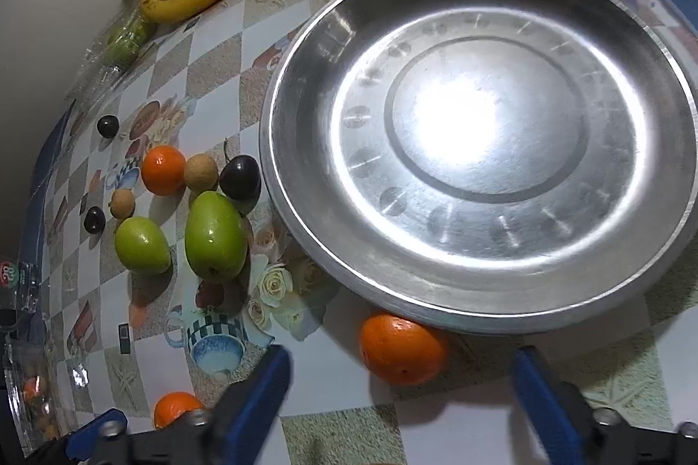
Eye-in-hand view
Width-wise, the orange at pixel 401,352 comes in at 3 cm.
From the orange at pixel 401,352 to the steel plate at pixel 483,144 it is 11 cm.
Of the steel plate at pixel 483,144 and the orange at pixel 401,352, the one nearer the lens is the orange.
